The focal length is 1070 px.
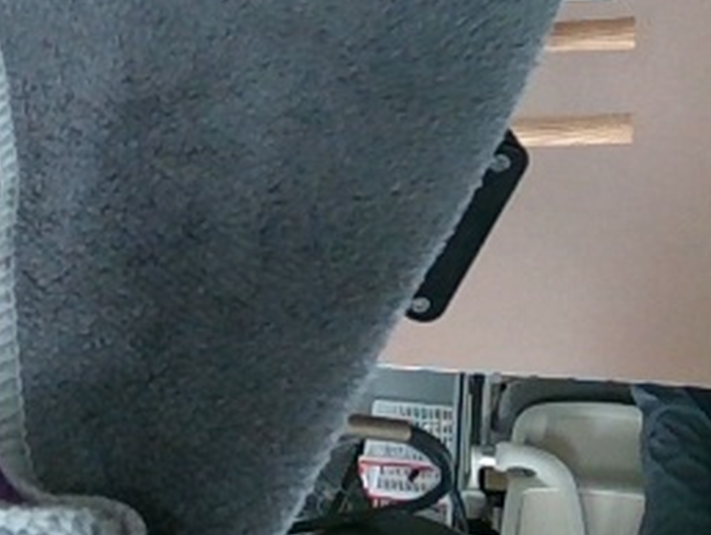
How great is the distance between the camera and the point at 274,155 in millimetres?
166

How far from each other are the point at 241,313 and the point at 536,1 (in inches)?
2.68

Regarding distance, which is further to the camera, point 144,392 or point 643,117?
point 643,117

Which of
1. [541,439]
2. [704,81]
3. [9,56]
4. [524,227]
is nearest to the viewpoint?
[9,56]

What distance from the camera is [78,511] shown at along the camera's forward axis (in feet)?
0.504

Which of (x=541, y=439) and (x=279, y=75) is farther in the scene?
(x=541, y=439)

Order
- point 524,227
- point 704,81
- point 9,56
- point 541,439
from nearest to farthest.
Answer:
point 9,56
point 704,81
point 524,227
point 541,439

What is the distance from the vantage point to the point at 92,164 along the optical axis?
0.520 ft

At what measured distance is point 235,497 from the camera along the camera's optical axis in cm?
16.7

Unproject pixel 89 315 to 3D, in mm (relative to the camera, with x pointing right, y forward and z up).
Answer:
(-41, 160, -7)

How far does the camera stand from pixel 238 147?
0.165m

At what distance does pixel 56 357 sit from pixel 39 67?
44 mm

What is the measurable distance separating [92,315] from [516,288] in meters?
0.846

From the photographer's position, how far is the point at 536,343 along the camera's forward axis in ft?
3.593

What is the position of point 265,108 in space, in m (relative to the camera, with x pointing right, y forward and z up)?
(-0.014, 0.165, 0.025)

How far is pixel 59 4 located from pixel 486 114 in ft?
0.229

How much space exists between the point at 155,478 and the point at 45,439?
18 mm

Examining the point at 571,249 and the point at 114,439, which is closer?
the point at 114,439

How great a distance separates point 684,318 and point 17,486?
91.7 cm

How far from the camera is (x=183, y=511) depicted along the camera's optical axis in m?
0.165

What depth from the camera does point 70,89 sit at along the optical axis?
15.7cm

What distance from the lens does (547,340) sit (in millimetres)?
1086

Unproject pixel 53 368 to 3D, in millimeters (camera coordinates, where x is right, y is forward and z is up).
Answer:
(-46, 159, -15)
